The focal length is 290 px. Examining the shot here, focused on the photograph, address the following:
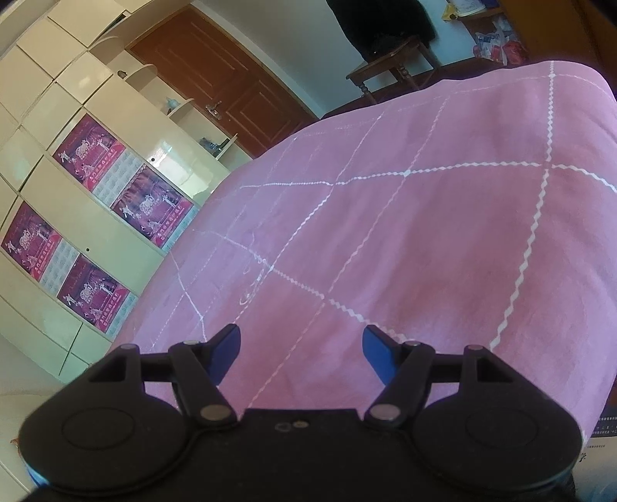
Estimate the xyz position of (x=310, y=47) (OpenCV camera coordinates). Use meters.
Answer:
(0.052, -1.831, 1.939)

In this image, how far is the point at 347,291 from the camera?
21.1 centimetres

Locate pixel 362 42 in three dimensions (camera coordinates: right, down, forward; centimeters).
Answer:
(37.2, -140.2, 140.5)

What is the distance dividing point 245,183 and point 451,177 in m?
0.649

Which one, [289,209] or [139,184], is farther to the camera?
[139,184]

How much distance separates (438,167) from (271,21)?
8.622ft

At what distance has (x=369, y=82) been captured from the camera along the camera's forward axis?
181.0 centimetres

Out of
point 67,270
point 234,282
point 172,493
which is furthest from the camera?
point 67,270

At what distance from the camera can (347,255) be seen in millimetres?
237

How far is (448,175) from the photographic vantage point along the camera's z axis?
20.2 cm

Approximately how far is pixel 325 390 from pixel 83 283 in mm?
2068

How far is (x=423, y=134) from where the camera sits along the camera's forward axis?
0.871 feet

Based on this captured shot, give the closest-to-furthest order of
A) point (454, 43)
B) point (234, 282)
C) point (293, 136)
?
1. point (234, 282)
2. point (293, 136)
3. point (454, 43)

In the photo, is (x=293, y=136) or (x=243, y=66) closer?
(x=293, y=136)

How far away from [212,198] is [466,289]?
3.797 ft

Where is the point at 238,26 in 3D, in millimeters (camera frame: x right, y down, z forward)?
(-646, -2318, 2051)

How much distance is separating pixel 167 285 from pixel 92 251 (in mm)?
1322

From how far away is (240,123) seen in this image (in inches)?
92.72

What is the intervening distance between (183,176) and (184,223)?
1.080 feet

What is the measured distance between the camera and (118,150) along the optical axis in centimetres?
155.4

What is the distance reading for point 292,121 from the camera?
2594 millimetres

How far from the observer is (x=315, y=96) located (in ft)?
8.198
